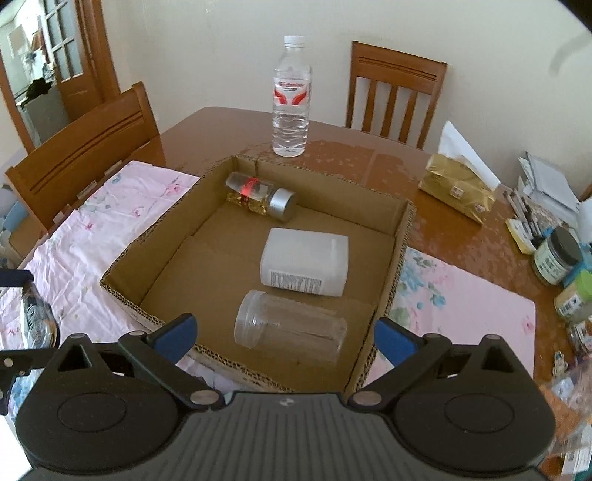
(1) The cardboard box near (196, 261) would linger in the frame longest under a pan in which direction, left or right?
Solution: left
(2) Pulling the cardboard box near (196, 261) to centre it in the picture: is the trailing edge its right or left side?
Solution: left
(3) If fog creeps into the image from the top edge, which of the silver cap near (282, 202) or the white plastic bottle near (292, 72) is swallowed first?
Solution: the white plastic bottle
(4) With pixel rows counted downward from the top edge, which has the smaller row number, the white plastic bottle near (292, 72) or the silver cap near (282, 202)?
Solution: the white plastic bottle
